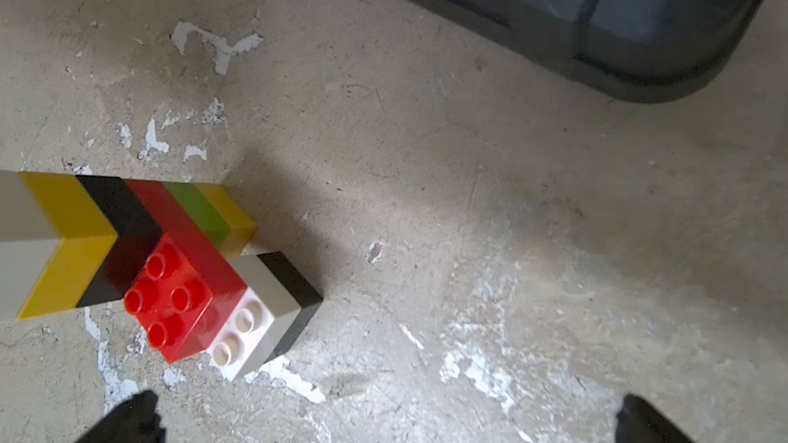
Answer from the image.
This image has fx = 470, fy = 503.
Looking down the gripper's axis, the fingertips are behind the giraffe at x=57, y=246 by 2.0 in.
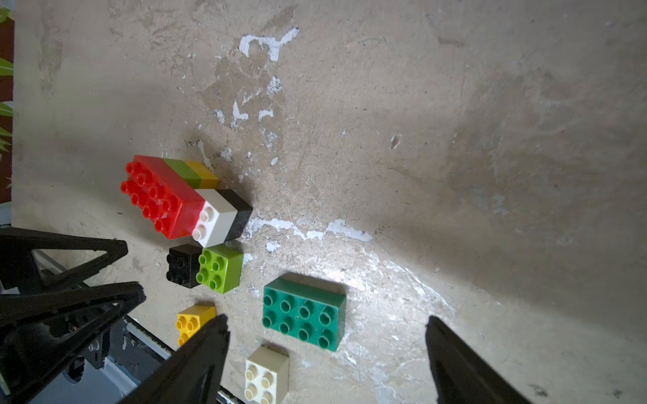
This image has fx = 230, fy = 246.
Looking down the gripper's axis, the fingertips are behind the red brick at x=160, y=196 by 3.4 in.
